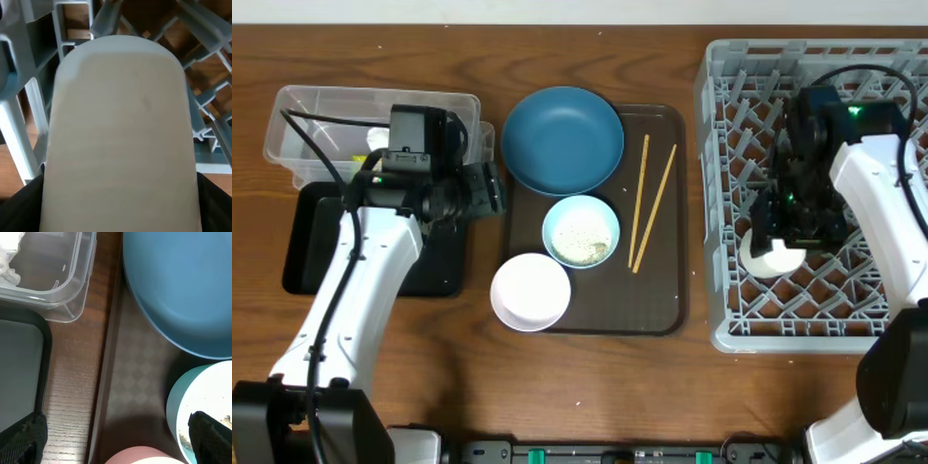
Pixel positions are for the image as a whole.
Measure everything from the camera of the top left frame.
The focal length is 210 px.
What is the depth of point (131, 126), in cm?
7.7
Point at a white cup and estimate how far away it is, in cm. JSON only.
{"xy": [120, 129], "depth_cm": 7.7}
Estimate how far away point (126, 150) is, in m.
0.074
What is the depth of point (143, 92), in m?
0.082
